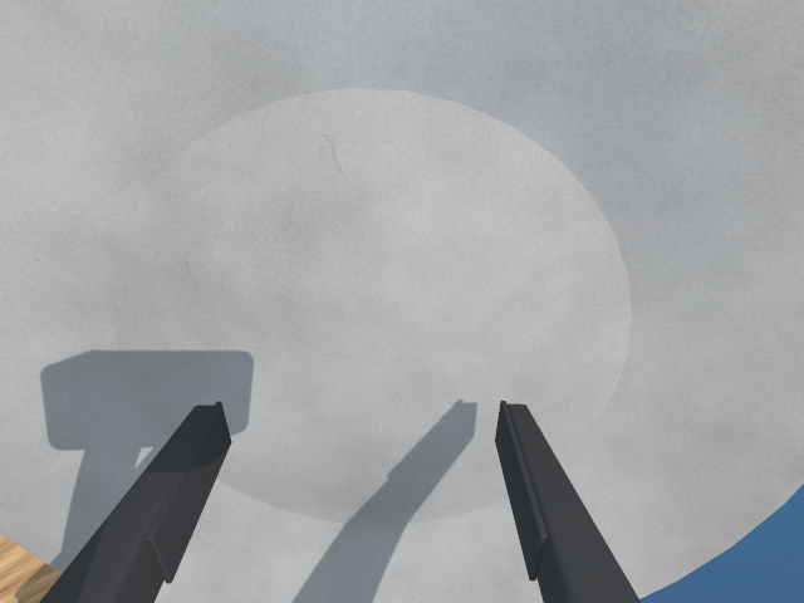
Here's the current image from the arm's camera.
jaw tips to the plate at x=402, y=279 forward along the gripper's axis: 1.5 centimetres
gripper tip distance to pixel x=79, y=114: 9.7 centimetres
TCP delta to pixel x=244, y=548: 4.7 centimetres to the left, 7.1 centimetres down, 0.9 centimetres forward
